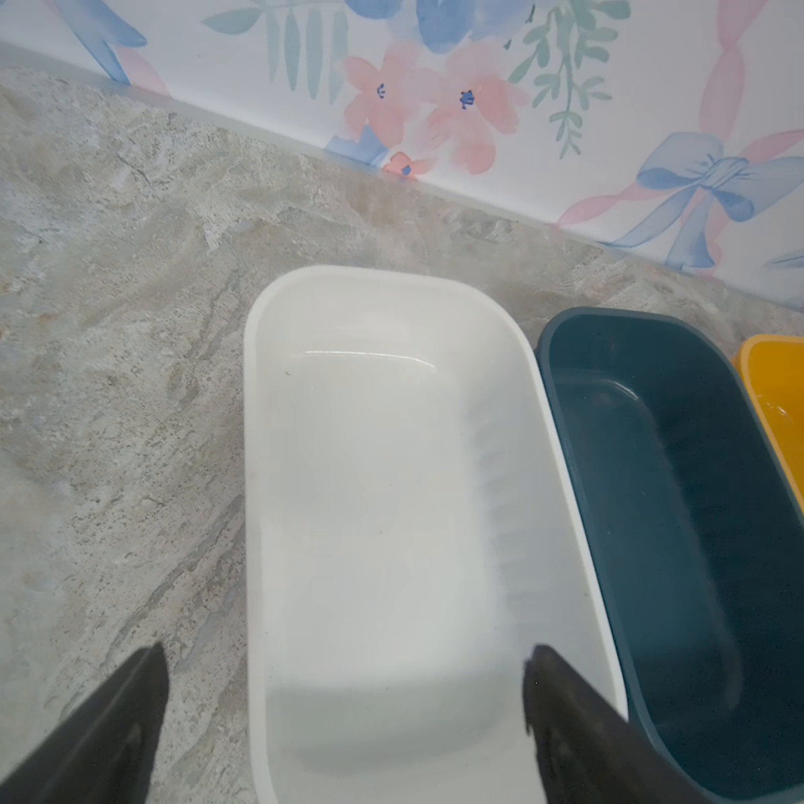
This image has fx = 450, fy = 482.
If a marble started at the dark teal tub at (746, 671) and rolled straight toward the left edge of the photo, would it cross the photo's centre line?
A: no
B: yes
B
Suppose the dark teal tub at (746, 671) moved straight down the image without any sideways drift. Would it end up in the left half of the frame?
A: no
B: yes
A
